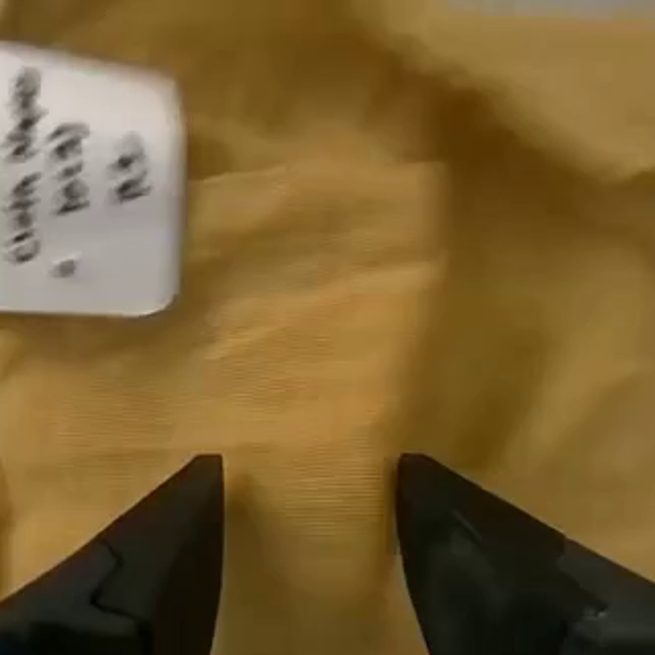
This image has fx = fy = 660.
Query: Am I to the right of the white tag located at (68,184), meaning I should slide left?
Result: Yes
Query: Along the tool's pointing axis, how far past the tip is the white tag located at (68,184), in mm?
Result: That'd be 17 mm.
